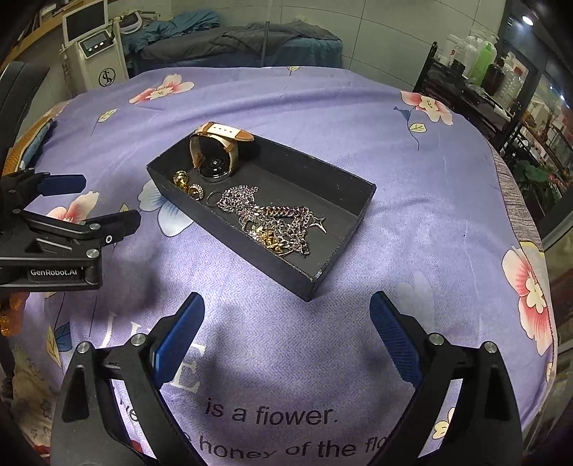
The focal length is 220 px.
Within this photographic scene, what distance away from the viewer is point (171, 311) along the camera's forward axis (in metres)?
0.147

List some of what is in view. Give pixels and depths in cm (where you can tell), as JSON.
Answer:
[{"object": "screen", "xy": [96, 42]}, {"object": "black open box", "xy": [229, 229], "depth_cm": 14.5}, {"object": "purple cloth", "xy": [412, 201], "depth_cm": 19.8}]

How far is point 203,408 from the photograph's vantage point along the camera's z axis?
0.103 meters

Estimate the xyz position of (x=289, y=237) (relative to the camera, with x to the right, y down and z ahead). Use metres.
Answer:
(0.003, 0.005, 0.178)

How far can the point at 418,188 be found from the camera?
8.27 inches

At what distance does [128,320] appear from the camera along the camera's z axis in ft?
0.452

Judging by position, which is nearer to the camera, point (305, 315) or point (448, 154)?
point (305, 315)

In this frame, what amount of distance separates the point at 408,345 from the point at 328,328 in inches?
2.98

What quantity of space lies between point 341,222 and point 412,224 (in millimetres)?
71

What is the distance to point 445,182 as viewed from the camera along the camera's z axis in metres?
0.223

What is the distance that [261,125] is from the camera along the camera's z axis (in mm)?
278

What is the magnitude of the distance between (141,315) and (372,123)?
1.206 feet

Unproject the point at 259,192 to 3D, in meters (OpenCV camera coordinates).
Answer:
(-0.025, -0.038, 0.212)

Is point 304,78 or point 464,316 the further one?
point 304,78

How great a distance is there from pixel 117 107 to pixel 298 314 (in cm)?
58.1

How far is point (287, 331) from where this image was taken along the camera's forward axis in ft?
0.454

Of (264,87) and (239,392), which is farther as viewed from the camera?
(264,87)

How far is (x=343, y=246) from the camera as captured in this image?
5.58 inches
